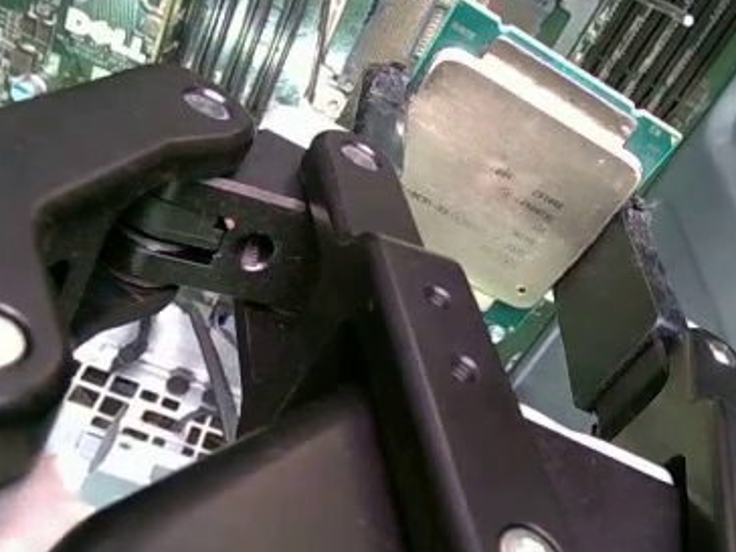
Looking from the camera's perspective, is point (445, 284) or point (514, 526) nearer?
point (514, 526)

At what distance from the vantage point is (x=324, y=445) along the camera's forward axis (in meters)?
0.075

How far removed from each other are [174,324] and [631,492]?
29.9 cm

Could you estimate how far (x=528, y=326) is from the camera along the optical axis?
0.326 meters

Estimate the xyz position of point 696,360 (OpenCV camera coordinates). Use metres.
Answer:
(0.050, 0.013, 0.117)

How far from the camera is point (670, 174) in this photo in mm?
276

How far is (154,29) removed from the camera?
10.80 inches

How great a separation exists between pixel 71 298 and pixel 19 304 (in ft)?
0.087

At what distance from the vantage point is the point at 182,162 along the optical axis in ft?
0.326

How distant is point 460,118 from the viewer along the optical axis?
139mm

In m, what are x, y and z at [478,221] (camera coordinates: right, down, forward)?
(0.021, -0.010, 0.150)

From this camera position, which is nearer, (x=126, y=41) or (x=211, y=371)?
(x=126, y=41)

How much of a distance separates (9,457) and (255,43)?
225mm

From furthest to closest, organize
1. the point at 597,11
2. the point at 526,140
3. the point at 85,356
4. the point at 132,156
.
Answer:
the point at 85,356 → the point at 597,11 → the point at 526,140 → the point at 132,156

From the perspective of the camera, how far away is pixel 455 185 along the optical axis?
0.146 meters

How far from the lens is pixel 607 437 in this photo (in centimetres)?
12.7

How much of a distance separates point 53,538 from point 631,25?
0.240 metres

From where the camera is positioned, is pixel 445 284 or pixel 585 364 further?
pixel 585 364

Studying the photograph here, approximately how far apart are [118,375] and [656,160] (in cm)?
29.0

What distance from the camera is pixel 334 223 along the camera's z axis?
101mm

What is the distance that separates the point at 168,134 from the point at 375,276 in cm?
3.1

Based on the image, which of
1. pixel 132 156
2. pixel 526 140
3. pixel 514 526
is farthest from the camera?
pixel 526 140

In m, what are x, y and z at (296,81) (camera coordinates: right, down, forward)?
(-0.023, -0.065, 0.277)
